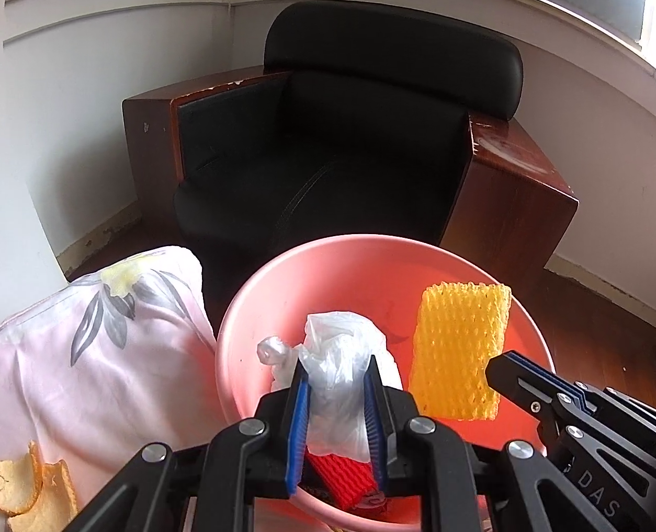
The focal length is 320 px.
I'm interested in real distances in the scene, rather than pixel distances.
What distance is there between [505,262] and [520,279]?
4.5cm

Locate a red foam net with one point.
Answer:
[345,477]

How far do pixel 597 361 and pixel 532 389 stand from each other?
1.13m

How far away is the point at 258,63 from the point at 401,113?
2.588ft

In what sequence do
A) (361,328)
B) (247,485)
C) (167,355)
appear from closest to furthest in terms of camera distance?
(247,485) < (361,328) < (167,355)

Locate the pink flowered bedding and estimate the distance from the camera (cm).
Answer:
(78,359), 17.9 cm

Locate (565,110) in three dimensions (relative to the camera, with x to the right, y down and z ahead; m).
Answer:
(0.788, -0.542, 0.770)

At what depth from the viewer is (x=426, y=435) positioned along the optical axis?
0.07m

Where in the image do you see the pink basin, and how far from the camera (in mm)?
(256, 308), 215 mm

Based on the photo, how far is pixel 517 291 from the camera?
1.565 ft

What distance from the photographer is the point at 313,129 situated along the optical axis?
2.932ft

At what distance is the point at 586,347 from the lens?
85.5 cm

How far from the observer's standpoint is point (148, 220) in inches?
29.82

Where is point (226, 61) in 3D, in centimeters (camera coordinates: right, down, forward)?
(-46.2, -93.3, 120.1)

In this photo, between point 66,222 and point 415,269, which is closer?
point 415,269

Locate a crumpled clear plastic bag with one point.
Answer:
(340,365)

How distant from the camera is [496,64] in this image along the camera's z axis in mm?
686

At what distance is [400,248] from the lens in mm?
269

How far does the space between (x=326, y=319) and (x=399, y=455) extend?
0.07m

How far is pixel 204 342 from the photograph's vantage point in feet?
0.72

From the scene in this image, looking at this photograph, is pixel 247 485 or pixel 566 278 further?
pixel 566 278
